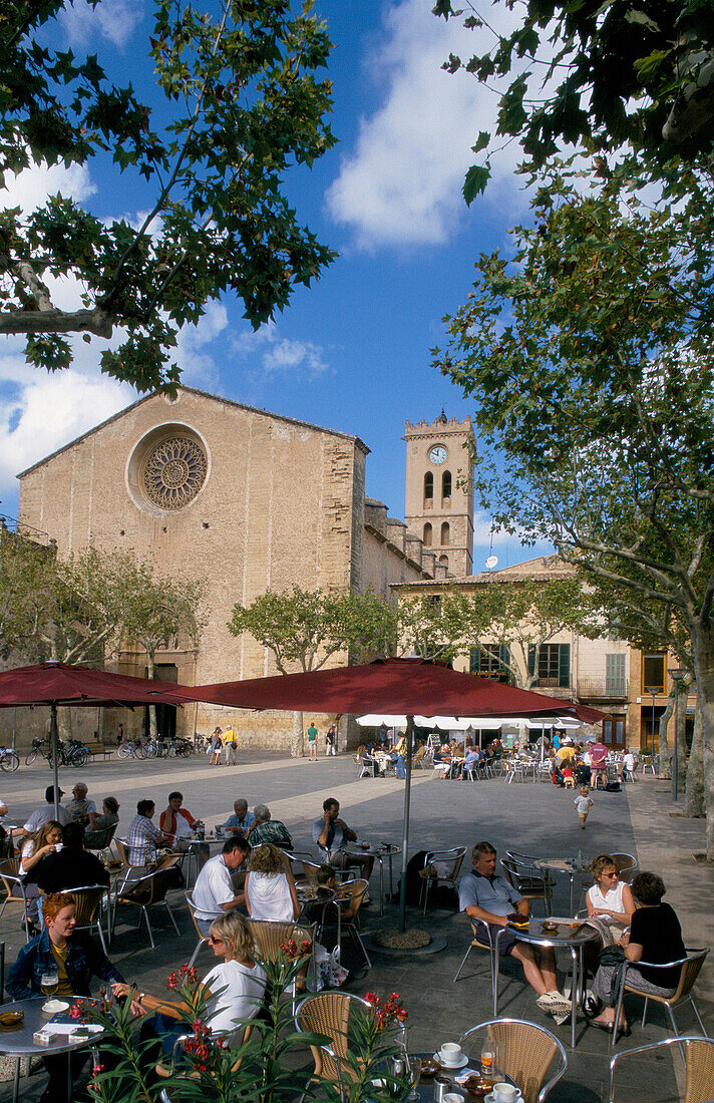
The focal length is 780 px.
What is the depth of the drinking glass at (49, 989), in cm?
399.4
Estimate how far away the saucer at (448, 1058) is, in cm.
320.7
